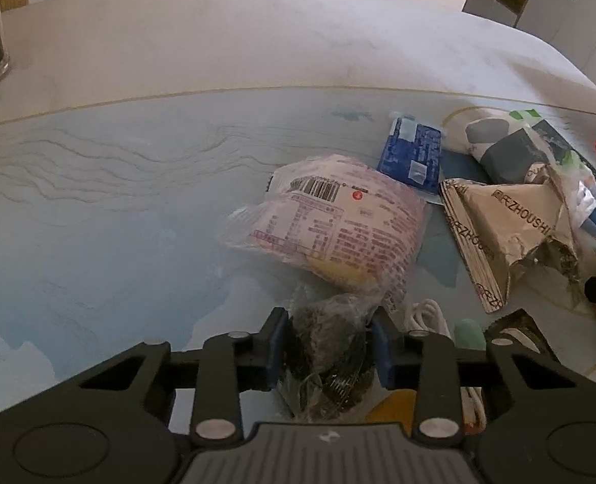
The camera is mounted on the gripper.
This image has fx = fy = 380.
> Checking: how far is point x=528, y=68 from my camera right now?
46.3 centimetres
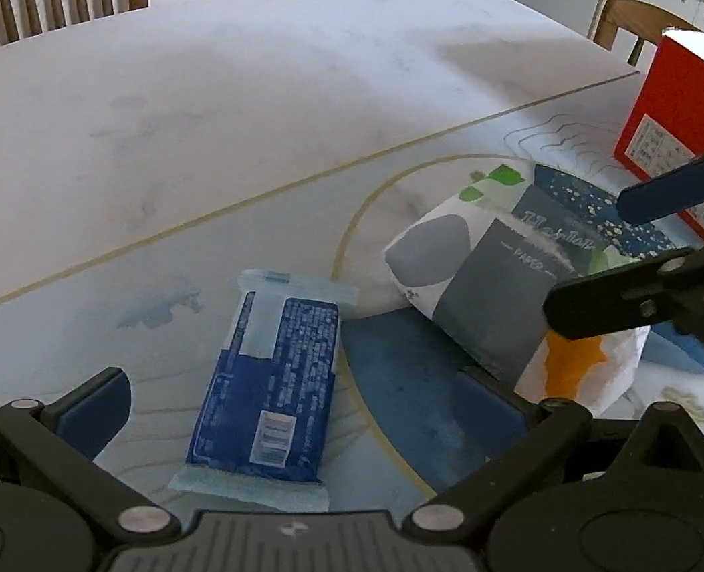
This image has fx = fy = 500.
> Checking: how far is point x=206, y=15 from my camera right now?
39.9 centimetres
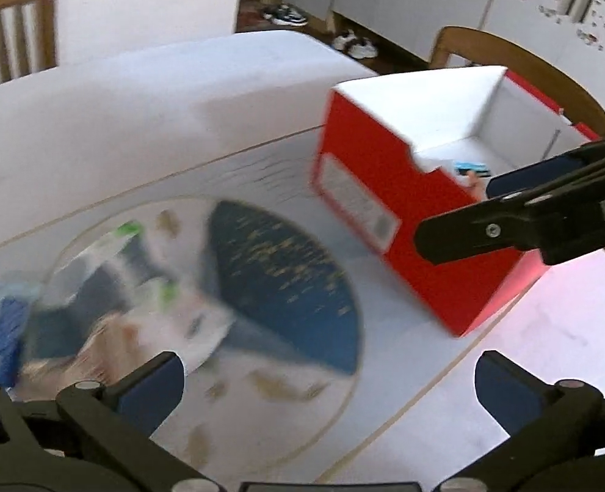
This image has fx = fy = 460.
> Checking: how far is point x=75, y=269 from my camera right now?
29.6 centimetres
